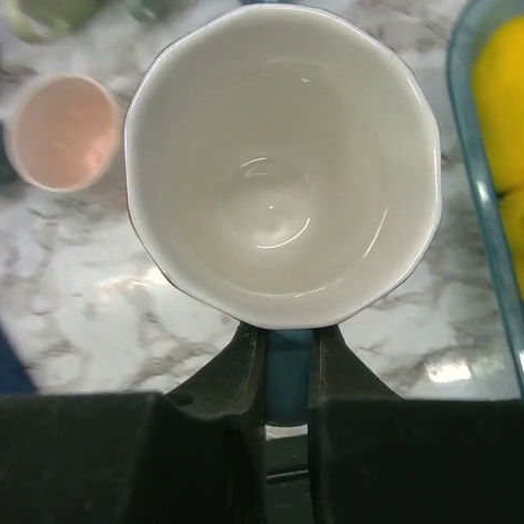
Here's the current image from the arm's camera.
Looking at the mug near (282,135), how wide is it in centimeters?
Answer:
roughly 8.0 cm
Estimate how far from the lens the mug near (282,135) is. I need it in centimeters.
Answer:
roughly 13.4 cm
